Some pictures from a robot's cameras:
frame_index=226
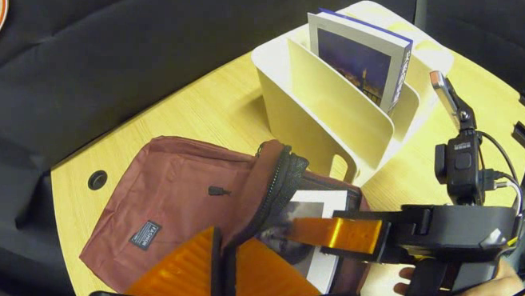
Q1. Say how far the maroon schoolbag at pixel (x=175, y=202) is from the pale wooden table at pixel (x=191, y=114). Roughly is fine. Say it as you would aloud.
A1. Twenty-seven centimetres

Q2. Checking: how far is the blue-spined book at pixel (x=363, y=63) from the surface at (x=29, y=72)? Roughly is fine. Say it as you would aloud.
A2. Fifty-two centimetres

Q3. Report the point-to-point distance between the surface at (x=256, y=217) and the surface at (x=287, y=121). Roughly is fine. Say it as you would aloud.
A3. Twenty-five centimetres

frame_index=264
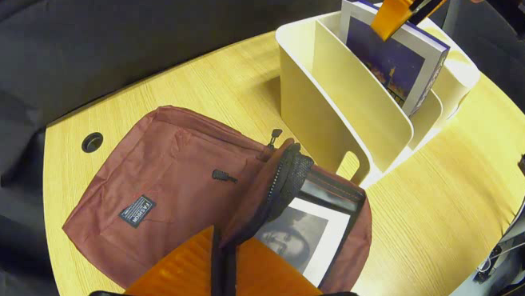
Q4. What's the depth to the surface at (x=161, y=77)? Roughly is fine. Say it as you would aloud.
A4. Forty-nine centimetres

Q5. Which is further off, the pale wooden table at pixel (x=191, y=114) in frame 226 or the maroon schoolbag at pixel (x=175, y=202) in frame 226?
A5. The pale wooden table

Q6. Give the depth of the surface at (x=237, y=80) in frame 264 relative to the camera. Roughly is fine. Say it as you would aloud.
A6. Forty-seven centimetres

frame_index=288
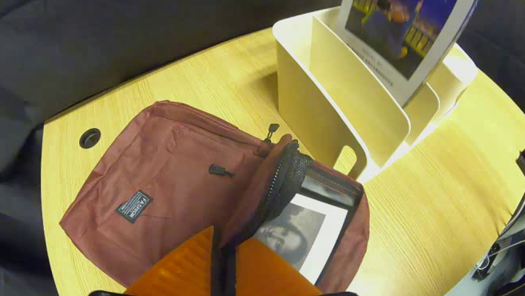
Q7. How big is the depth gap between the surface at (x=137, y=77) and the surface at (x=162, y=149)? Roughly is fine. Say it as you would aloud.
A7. Twenty centimetres

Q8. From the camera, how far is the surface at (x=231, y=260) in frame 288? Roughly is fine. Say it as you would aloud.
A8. Eleven centimetres

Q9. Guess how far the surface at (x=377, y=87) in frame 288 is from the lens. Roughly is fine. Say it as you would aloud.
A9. Twenty-eight centimetres

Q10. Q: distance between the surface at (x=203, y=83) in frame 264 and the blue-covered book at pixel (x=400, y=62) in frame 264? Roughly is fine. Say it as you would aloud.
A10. Thirty-six centimetres

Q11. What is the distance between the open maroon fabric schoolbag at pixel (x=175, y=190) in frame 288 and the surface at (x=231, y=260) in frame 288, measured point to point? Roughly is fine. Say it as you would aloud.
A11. Seventeen centimetres

